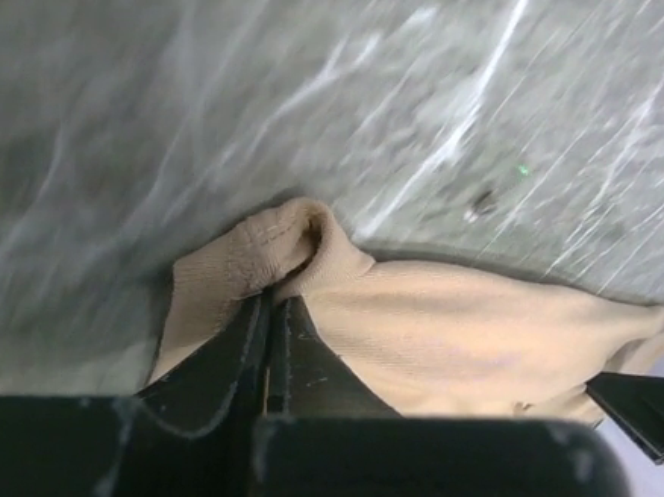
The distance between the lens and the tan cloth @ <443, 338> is 23cm.
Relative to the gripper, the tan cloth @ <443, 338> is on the right.
